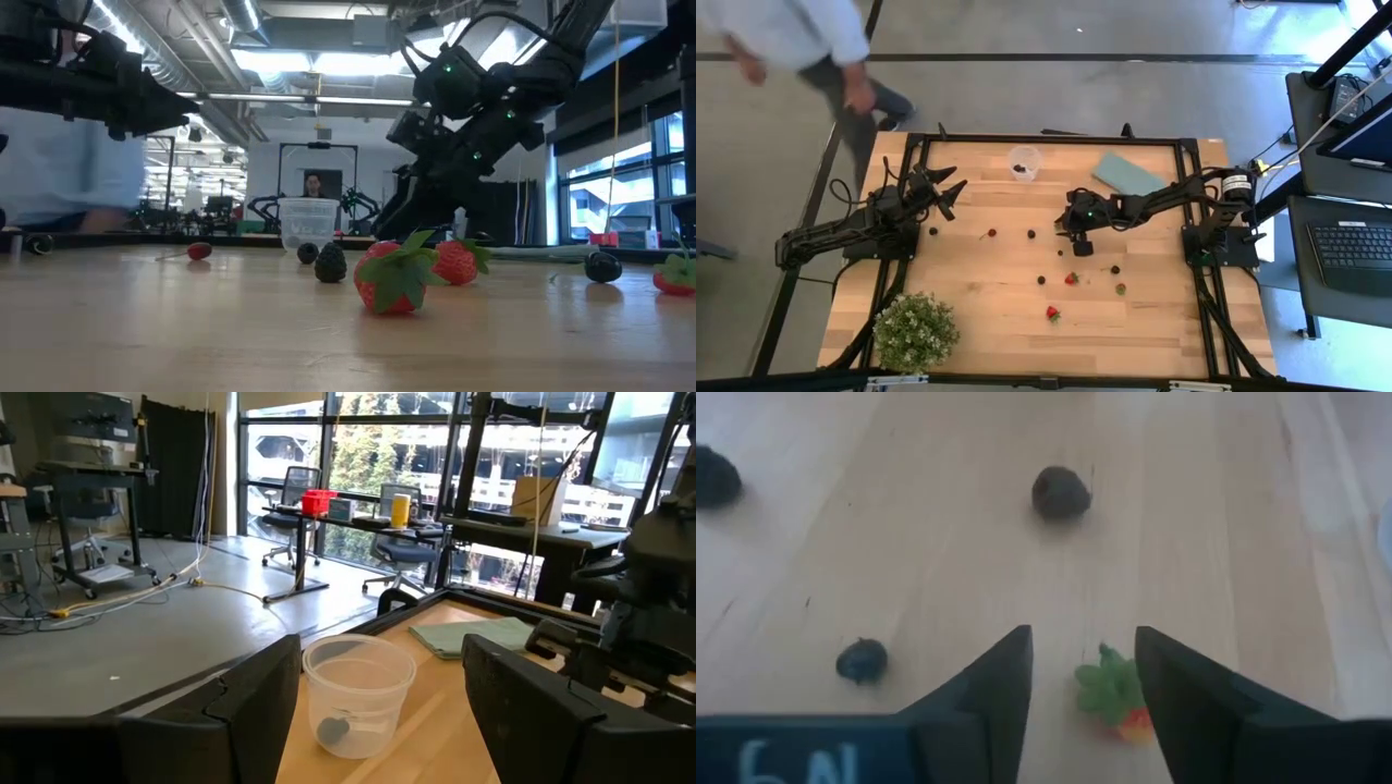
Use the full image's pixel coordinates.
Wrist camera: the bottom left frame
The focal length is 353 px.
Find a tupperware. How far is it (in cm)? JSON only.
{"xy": [357, 691], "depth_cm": 28.6}
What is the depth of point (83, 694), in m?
1.616
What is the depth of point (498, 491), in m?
2.987
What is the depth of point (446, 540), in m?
1.357
